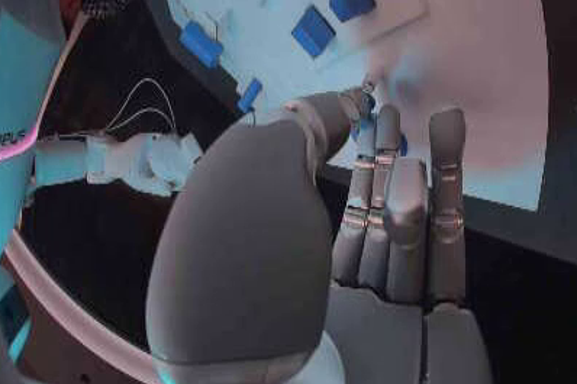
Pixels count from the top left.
To grasp the small blue cube near (313,32), the gripper must open about 2.2 centimetres.
Along the camera's viewing axis, the small blue cube near (313,32) is 11.1 centimetres out.
